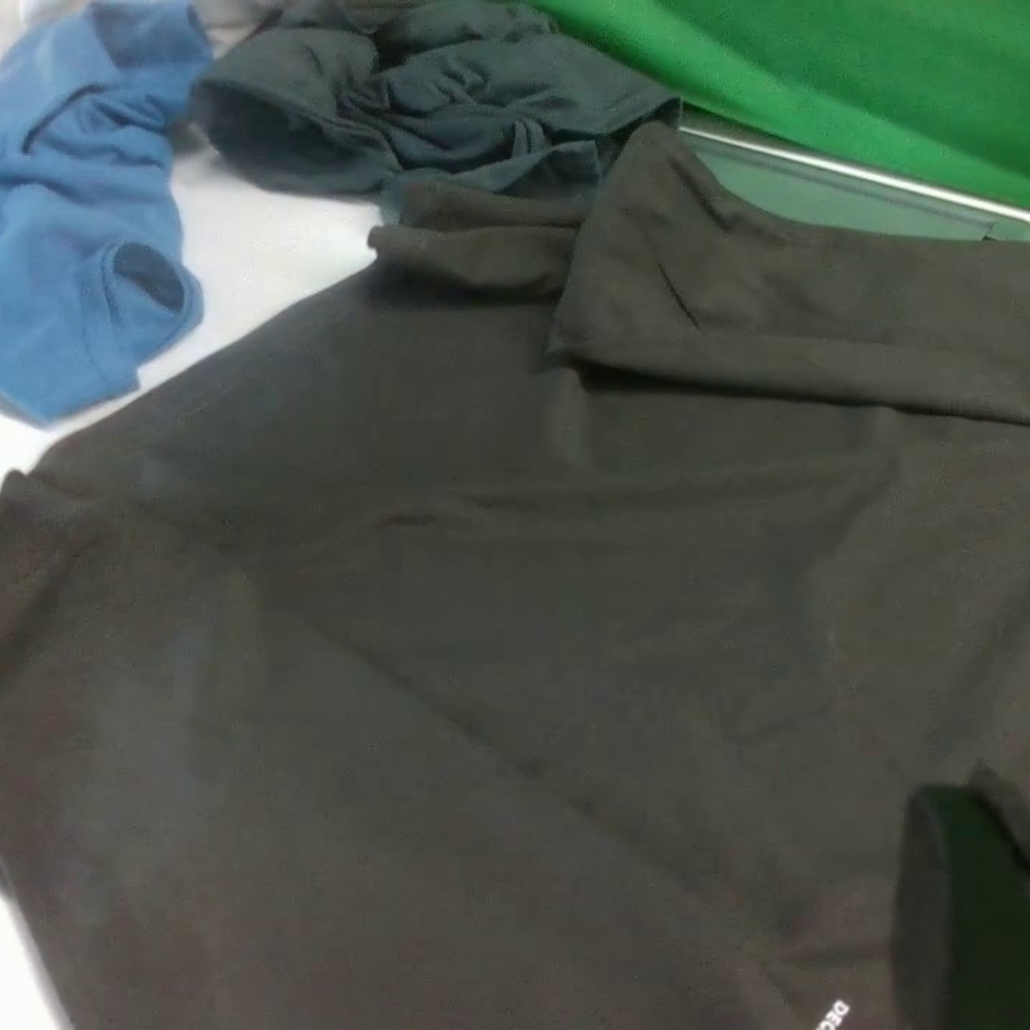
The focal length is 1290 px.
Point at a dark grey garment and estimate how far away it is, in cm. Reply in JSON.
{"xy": [365, 97], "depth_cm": 70.1}
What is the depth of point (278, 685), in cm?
49.3
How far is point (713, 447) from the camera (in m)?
0.555
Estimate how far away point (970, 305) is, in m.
0.595
